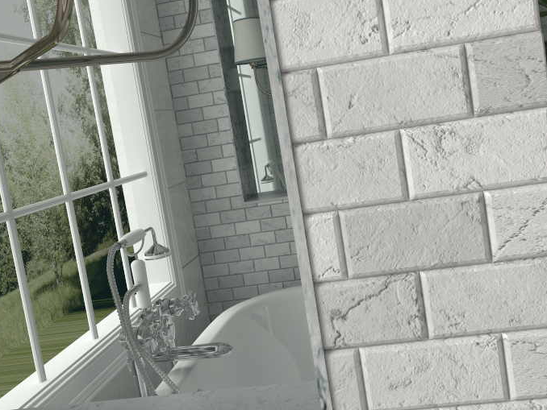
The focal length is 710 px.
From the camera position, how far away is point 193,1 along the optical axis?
2.76 ft

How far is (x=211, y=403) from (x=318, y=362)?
27 centimetres

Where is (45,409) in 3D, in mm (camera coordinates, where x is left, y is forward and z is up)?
(299, 949, -269)

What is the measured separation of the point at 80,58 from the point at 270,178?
0.27 meters

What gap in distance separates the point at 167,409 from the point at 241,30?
49 cm

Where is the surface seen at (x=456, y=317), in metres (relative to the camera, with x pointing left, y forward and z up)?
(-0.17, 0.66, -0.10)

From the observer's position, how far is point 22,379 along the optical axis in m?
0.95

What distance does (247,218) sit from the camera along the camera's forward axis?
34.2 inches

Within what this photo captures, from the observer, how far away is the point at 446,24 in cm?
63

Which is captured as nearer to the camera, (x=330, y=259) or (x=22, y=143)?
(x=330, y=259)

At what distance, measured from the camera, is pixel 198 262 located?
89 cm

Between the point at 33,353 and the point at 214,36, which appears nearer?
the point at 214,36

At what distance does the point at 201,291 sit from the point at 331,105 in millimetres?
342

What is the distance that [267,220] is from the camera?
2.84 ft

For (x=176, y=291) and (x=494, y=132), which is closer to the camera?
(x=494, y=132)

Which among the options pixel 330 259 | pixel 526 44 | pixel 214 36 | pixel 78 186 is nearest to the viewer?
pixel 526 44

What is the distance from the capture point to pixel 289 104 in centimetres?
66

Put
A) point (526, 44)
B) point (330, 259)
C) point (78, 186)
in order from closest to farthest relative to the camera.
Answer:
1. point (526, 44)
2. point (330, 259)
3. point (78, 186)

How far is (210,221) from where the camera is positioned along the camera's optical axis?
0.88 metres

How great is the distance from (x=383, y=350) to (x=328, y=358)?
0.05 meters

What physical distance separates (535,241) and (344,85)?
22cm

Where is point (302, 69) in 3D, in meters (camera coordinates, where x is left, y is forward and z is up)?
(-0.03, 0.65, 0.12)

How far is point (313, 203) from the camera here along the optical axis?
2.19 feet
